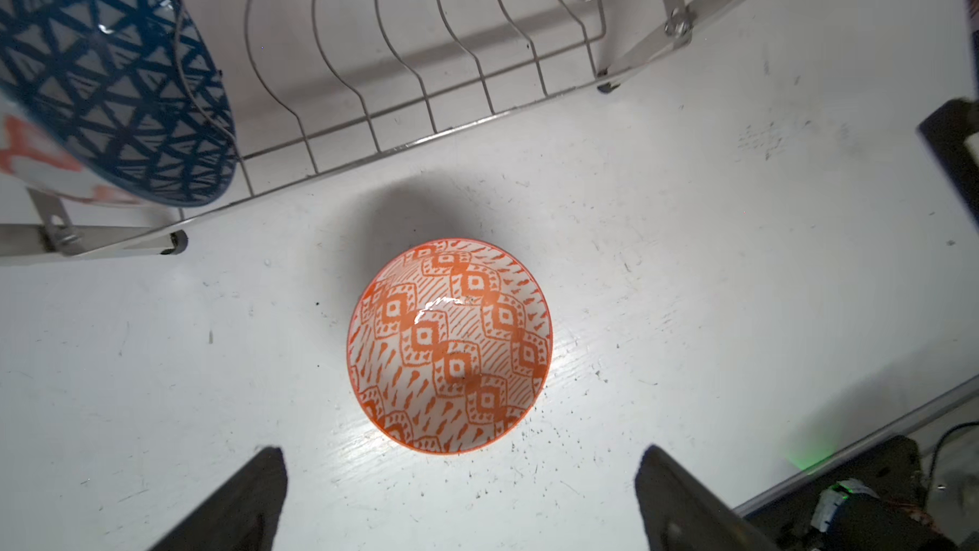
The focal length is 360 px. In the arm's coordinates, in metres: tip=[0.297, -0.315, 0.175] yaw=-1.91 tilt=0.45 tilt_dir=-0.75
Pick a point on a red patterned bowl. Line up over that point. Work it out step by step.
Red patterned bowl: at (451, 318)
Going straight down, the gripper lands at: (411, 321)
Error right in the image ≈ 0.028 m
Error up in the image ≈ 0.000 m
Image right, in the arm's axes = (cos(yaw), sin(yaw)) = (cos(-1.91), sin(-1.91)) = (-0.333, -0.943)
Image up, in the arm's axes = (-sin(yaw), cos(yaw)) = (0.943, -0.333)
Move = error right × image right + error up × image up = 0.028 × (-0.333, -0.943) + 0.000 × (0.943, -0.333) = (-0.009, -0.026) m
Goal = tip + move = (0.297, -0.315) + (-0.009, -0.026) = (0.288, -0.341) m
Length of the move = √((-0.009)² + (-0.026)²) = 0.028 m
Lined up already (within 0.02 m)? 0.028 ≥ 0.02, so no
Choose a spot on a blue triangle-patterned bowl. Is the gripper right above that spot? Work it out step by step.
Blue triangle-patterned bowl: at (62, 12)
Going straight down, the gripper lands at: (411, 321)
Error right in the image ≈ -0.146 m
Error up in the image ≈ 0.141 m
Image right, in the arm's axes = (cos(yaw), sin(yaw)) = (cos(-1.91), sin(-1.91)) = (-0.333, -0.943)
Image up, in the arm's axes = (-sin(yaw), cos(yaw)) = (0.943, -0.333)
Move = error right × image right + error up × image up = -0.146 × (-0.333, -0.943) + 0.141 × (0.943, -0.333) = (0.182, 0.091) m
Goal = tip + move = (0.297, -0.315) + (0.182, 0.091) = (0.479, -0.224) m
Length of the move = √(0.182² + 0.091²) = 0.203 m
Lined up (within 0.02 m)? 0.203 ≥ 0.02, so no
